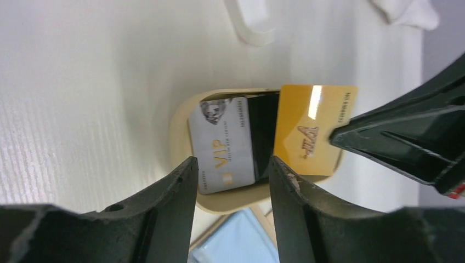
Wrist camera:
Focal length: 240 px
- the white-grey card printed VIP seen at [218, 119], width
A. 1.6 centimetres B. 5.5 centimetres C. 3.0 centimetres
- B
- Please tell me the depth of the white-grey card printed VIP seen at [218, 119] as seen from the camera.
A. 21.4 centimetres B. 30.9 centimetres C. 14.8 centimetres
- A
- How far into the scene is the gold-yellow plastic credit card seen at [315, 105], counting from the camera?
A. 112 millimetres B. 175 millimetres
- B
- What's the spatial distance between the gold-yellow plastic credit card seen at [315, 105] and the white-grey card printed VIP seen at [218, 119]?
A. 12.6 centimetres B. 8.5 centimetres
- B
